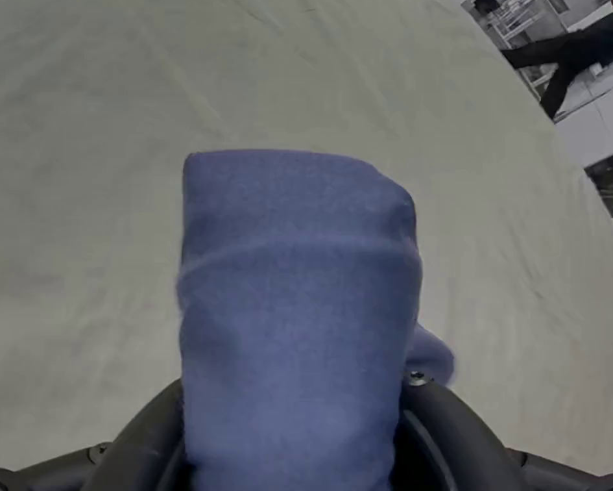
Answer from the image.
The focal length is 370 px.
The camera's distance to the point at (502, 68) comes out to 76.2 cm.
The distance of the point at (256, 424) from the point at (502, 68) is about 97.3 cm.
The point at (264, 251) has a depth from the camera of 7.3 cm.
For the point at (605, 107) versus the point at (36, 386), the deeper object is the point at (605, 107).
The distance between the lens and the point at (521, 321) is 38.3 cm.
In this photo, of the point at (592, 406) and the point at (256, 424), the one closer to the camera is the point at (256, 424).
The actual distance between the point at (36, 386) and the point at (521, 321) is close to 44.7 cm.
